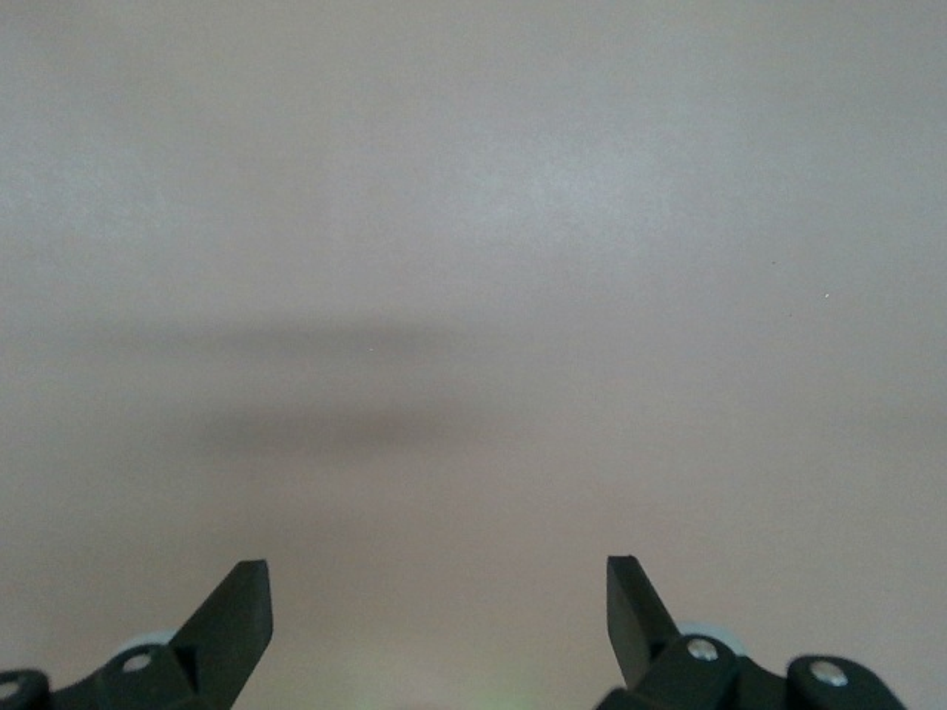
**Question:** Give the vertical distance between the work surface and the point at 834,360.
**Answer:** approx. 0 millimeters

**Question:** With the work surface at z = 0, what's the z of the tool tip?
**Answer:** approx. 416 millimeters

